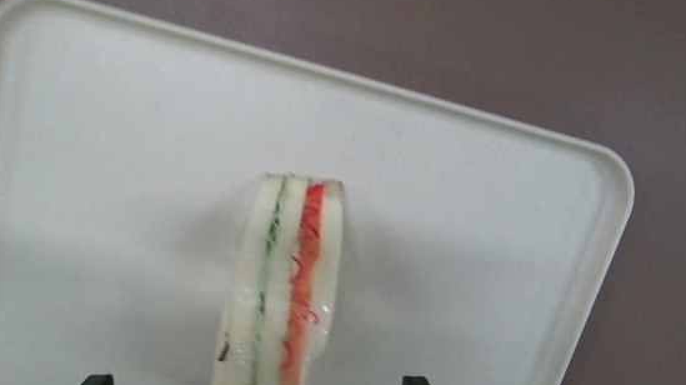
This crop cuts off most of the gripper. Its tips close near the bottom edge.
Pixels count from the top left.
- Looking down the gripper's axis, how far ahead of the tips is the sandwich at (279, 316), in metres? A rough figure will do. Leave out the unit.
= 0.08
